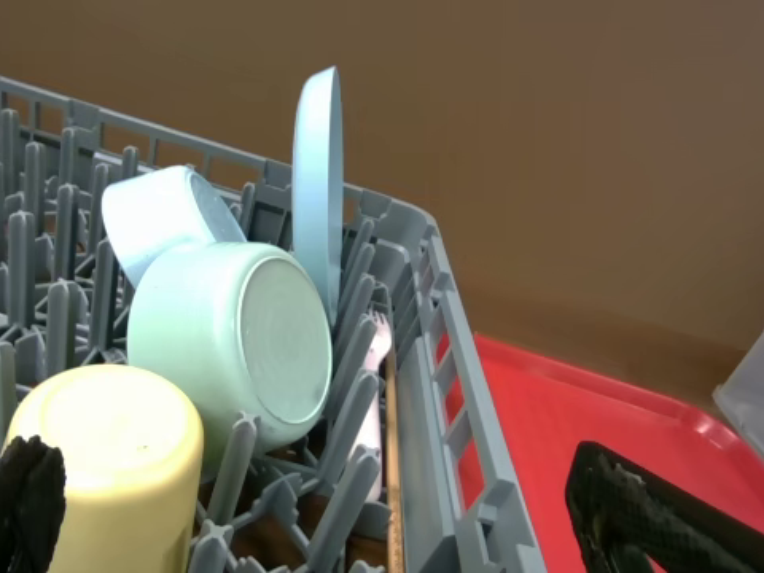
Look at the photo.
gap fingertips the yellow cup = 3.5 in
